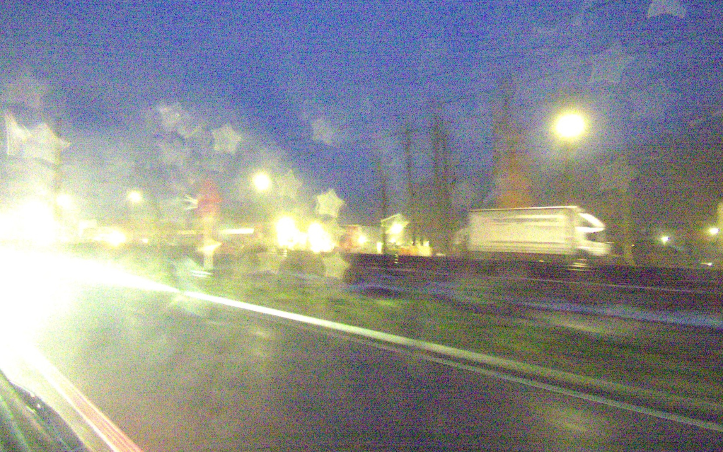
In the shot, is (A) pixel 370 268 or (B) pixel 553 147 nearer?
(A) pixel 370 268

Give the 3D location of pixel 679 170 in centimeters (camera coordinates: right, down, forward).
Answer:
(2408, -408, 2977)

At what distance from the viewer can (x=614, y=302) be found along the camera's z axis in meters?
6.92

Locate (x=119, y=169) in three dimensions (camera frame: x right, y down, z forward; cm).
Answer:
(-2394, -547, 3759)

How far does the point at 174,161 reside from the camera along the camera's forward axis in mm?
10601

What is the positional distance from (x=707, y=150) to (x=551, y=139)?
24018mm

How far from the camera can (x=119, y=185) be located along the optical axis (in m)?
37.4

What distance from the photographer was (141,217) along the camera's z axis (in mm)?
76758

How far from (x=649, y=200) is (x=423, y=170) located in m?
28.1

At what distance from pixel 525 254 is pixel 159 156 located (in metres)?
24.7

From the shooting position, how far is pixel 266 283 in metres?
9.76

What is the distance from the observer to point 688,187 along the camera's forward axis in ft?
94.8

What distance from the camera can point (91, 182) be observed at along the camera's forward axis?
35.4m

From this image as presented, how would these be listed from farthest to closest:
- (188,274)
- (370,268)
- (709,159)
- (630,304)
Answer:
(709,159) > (188,274) > (370,268) > (630,304)

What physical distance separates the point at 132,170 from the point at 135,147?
137 ft

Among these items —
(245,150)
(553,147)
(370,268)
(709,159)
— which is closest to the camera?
(245,150)

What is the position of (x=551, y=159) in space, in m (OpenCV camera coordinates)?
(24.18, -8.25, 49.73)

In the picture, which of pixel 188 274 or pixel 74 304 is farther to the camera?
pixel 188 274

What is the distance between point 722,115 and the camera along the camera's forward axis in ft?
90.6

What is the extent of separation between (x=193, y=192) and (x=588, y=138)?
5151 centimetres

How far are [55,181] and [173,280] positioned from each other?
105 feet

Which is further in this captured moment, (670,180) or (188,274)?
(670,180)

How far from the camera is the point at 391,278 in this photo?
1089cm
